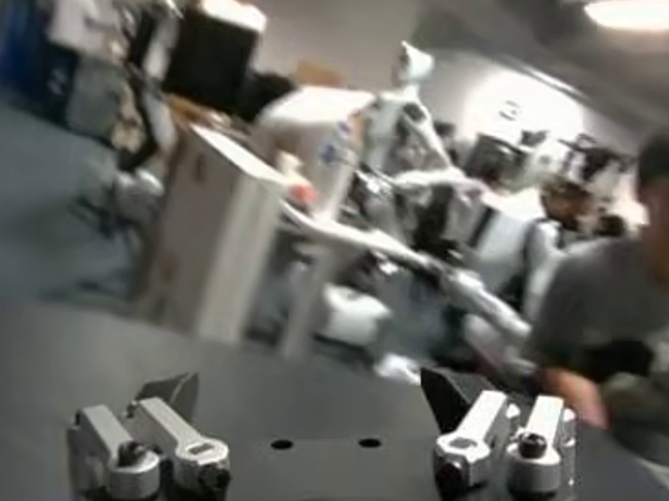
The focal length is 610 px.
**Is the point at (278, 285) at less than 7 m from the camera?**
Yes

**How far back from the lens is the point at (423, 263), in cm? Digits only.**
174.6

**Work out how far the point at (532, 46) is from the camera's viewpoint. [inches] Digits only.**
260.2

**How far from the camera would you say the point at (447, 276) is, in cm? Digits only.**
181.7

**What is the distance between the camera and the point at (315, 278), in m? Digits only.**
1.657

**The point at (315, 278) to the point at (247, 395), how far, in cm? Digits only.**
109.7

